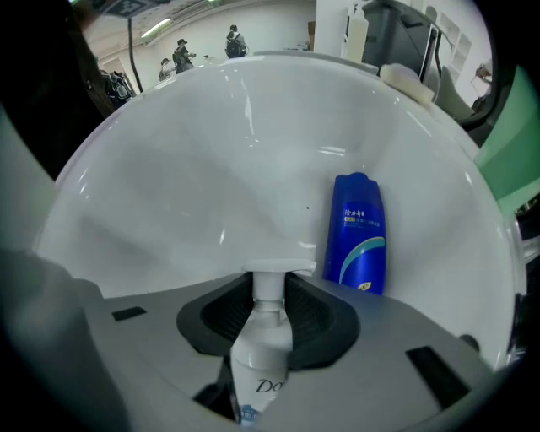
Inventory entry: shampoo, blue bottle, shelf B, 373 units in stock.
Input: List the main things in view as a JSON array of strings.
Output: ["white basin", "blue bottle", "white Dove pump bottle", "gripper jaws", "white bottle on the rim", "people in the background"]
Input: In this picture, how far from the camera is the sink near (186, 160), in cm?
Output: 15.3 cm
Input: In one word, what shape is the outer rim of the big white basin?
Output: Curved
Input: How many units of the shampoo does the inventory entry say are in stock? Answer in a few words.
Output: 373 units
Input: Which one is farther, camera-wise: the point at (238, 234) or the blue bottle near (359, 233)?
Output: the point at (238, 234)
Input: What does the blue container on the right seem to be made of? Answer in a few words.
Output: Shiny plastic
